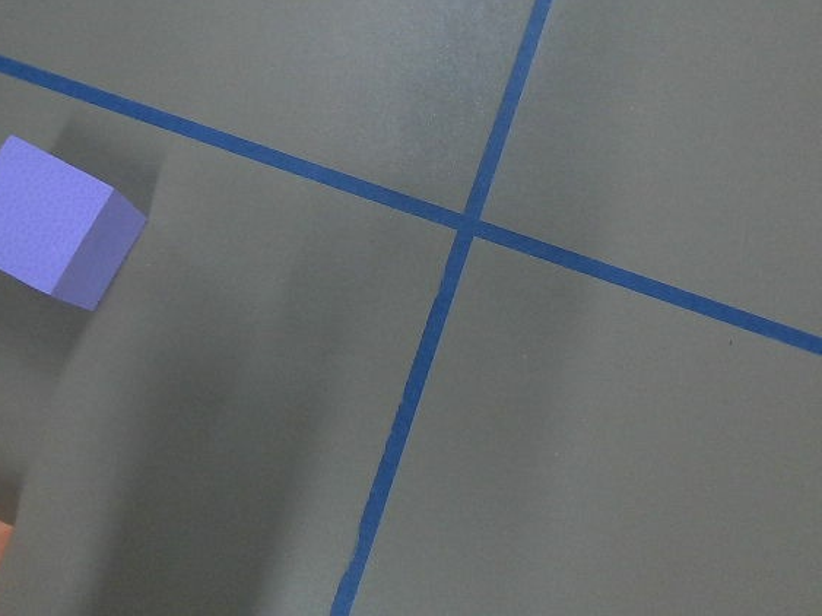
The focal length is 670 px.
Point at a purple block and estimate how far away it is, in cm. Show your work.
Location: (41, 221)
Endpoints: (19, 278), (76, 170)
Span in pixels = sqrt((76 - 19)^2 + (278 - 170)^2) = 122 px
Actual span ≈ 5.9 cm
Distance from the camera = focal length * actual span / span in pixels = 670 * 5.9 / 122 = 32.4 cm
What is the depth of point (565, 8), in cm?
42.4
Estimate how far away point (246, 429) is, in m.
0.370
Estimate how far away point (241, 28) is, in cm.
41.4
